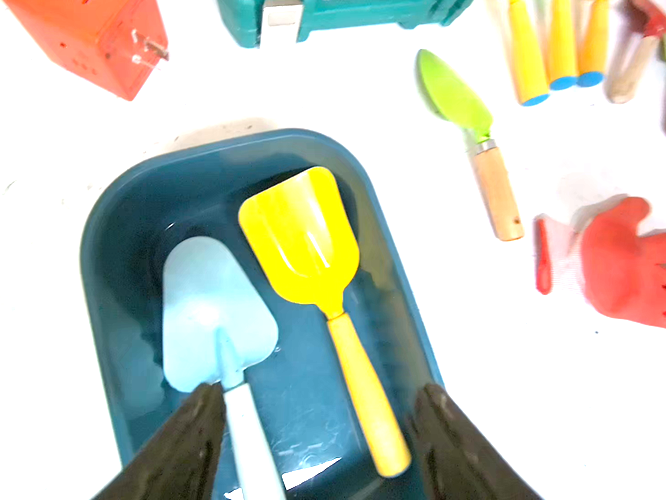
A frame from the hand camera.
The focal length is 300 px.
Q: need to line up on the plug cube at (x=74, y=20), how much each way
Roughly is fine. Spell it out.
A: Left by fourteen centimetres / up by eleven centimetres
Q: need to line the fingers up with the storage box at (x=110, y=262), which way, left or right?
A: Left
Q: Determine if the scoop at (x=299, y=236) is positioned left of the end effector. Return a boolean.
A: True
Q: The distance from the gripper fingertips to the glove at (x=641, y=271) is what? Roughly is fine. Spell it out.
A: Thirty-eight centimetres
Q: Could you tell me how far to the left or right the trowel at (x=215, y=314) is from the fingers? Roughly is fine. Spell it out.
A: Left by seven centimetres
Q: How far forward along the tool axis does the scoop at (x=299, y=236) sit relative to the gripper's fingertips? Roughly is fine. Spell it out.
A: Thirteen centimetres
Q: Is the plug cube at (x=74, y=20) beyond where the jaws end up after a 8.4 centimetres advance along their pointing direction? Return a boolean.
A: True
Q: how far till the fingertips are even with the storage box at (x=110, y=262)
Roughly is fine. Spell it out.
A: Eight centimetres
